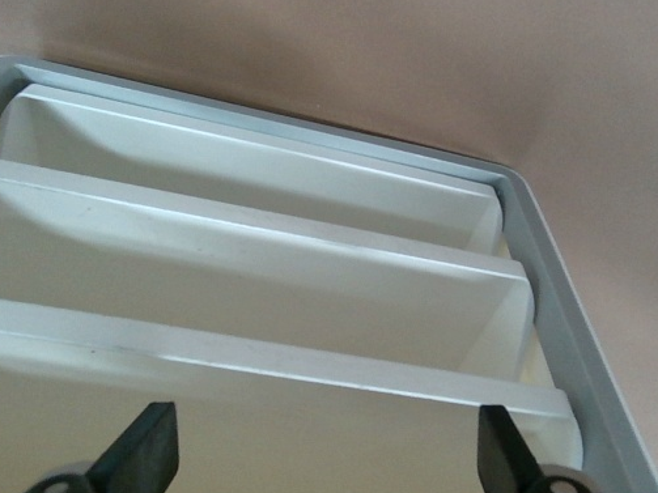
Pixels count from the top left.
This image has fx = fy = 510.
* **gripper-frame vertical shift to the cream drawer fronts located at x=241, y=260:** Up 48 mm.
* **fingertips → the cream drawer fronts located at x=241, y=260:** 91 mm.
